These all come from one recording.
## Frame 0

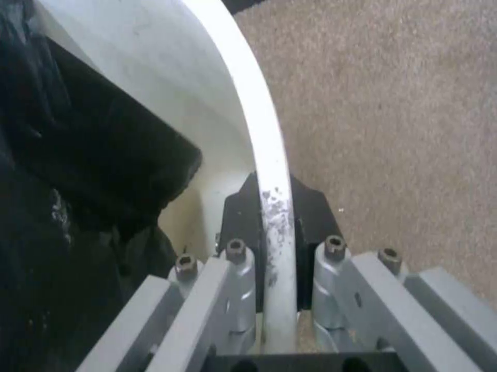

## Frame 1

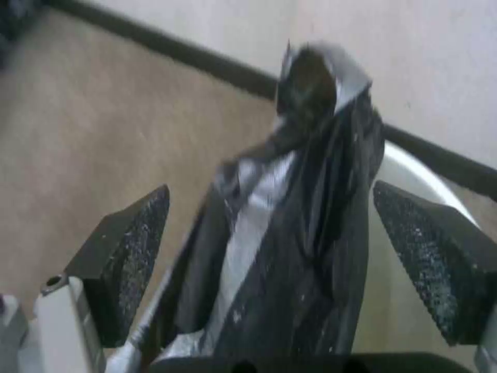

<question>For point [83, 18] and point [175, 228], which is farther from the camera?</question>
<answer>point [83, 18]</answer>
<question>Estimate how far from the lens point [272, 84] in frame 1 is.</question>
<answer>around 0.528 m</answer>
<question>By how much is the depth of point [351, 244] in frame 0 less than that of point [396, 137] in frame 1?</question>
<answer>0.176 m</answer>
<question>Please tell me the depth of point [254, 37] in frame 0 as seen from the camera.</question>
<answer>around 0.415 m</answer>
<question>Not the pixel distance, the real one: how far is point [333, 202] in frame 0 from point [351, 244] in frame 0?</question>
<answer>around 0.047 m</answer>
